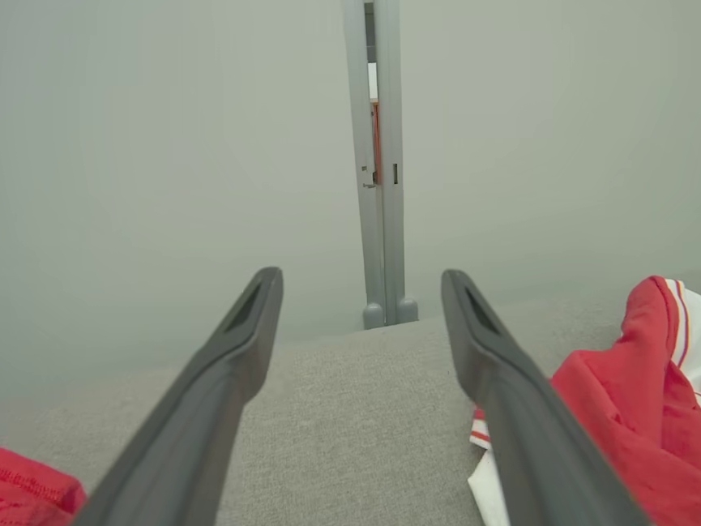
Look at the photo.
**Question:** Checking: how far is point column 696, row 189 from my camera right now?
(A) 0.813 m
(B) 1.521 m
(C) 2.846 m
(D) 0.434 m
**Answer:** (A) 0.813 m

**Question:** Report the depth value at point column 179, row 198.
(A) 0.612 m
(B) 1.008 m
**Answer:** (A) 0.612 m

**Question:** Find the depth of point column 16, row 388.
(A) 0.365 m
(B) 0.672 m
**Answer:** (B) 0.672 m

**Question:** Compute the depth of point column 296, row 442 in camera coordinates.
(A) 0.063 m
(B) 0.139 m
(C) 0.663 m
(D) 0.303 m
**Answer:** (D) 0.303 m

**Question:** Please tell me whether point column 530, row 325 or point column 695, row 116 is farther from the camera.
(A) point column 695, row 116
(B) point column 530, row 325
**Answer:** (A) point column 695, row 116

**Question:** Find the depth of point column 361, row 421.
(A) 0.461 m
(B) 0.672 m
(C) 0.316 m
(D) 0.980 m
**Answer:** (C) 0.316 m

